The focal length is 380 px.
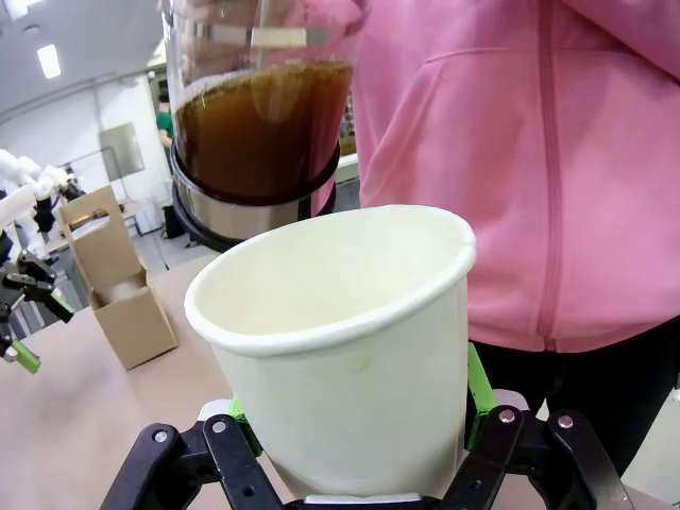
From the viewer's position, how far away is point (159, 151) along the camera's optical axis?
571.7 centimetres

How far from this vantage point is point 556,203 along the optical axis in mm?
226

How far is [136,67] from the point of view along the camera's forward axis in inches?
189.57

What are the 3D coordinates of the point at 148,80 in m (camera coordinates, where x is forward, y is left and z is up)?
(5.296, 3.143, 3.002)

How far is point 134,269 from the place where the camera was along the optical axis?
511 mm

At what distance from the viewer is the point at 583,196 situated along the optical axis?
214 millimetres

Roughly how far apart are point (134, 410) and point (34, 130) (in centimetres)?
638.0

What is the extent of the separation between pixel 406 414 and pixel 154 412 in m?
0.369

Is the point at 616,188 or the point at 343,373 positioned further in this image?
the point at 616,188

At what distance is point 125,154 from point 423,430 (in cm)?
655.7

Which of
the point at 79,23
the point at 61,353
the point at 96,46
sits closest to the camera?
the point at 61,353

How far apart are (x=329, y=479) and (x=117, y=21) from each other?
4.258 metres

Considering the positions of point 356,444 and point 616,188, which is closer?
point 356,444

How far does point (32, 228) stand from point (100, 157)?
3766 millimetres

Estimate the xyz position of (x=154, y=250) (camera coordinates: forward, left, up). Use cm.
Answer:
(436.9, 227.2, 16.6)

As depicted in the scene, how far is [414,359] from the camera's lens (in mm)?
78

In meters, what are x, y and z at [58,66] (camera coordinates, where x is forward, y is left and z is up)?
(3.296, 3.364, 2.359)

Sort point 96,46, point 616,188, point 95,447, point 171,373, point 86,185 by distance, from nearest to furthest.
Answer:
point 616,188, point 95,447, point 171,373, point 96,46, point 86,185

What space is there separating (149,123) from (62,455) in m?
6.408

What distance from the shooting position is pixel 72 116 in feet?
15.411

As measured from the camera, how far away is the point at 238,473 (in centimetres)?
8.1

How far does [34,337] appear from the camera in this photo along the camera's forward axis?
59.8 centimetres

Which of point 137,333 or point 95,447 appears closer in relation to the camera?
point 95,447
